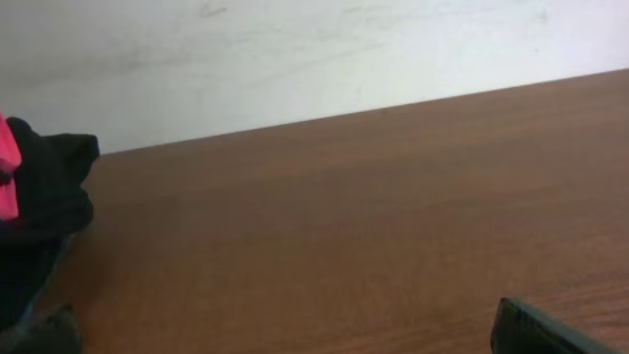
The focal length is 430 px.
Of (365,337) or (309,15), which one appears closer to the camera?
(365,337)

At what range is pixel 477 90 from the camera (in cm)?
64.8

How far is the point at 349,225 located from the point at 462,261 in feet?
0.344

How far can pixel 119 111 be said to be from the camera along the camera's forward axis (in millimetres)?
578

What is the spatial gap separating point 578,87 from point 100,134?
687mm

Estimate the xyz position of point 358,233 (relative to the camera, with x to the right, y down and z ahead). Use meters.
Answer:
(0.040, 0.051, 0.393)

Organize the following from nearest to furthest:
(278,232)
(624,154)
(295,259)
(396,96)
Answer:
(295,259)
(278,232)
(624,154)
(396,96)

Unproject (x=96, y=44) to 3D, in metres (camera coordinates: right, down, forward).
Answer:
(-0.280, -0.171, 0.531)

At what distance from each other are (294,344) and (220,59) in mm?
400

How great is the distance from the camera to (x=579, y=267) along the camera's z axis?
0.332 metres

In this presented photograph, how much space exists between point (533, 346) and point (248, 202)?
391 mm

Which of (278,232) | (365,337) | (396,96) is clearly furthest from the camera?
(396,96)

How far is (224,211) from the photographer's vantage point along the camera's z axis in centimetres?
44.7

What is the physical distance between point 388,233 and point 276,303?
0.398 feet

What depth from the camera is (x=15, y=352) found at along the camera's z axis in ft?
0.233

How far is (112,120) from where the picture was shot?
58.3 centimetres

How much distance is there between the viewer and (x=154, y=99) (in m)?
0.579

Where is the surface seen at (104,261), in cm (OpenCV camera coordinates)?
(-19.9, 8.0, 39.5)

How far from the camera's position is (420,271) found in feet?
1.129

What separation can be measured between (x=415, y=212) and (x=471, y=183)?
3.04 inches

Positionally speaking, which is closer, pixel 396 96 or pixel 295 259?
pixel 295 259

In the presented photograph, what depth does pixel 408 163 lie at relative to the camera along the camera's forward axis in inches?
19.37

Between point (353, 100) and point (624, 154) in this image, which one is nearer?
point (624, 154)
